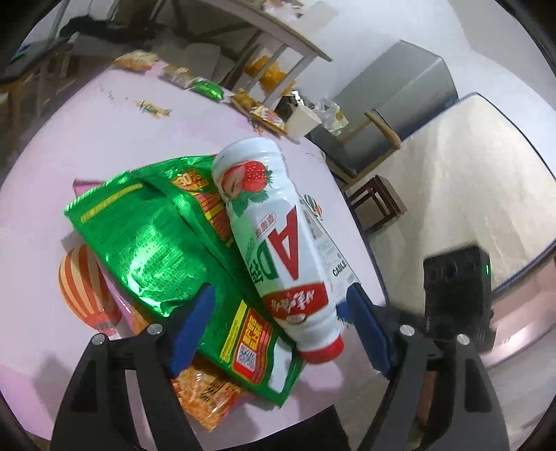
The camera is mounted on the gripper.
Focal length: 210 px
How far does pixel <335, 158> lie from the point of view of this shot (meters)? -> 0.917 m
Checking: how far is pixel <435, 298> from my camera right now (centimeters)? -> 17.5 cm
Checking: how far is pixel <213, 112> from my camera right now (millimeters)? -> 337 mm
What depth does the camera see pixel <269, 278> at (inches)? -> 5.9 in
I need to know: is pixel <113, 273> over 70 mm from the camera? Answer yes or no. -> yes
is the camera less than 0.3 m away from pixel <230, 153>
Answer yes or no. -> yes
